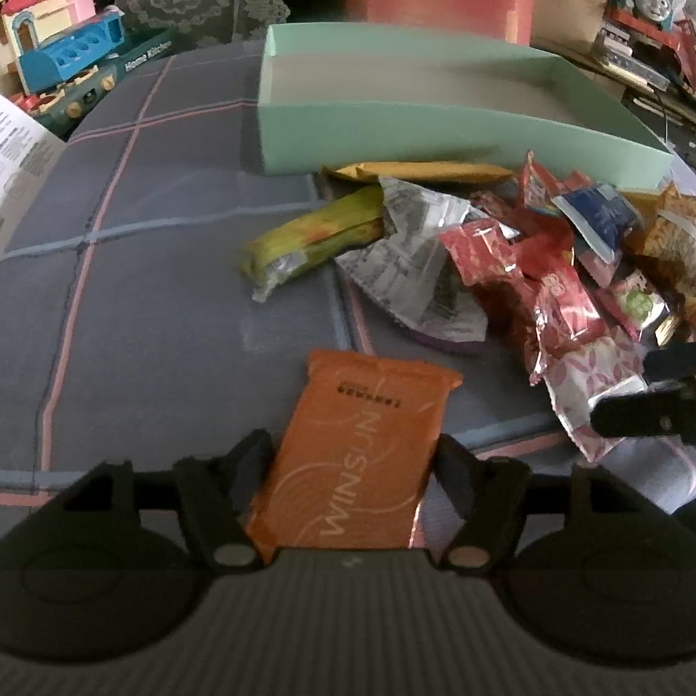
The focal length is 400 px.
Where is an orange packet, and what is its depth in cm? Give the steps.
Location: (350, 469)
Edges: (282, 440), (424, 486)
Size in pixels = sqrt((424 - 282)^2 + (486 - 440)^2) = 149 px
Real size: about 5.3 cm
Distance = focal length * real size / size in pixels = 400 * 5.3 / 149 = 14.2 cm
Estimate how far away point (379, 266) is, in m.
0.20
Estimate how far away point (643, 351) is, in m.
0.21
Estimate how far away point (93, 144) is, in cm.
29.4
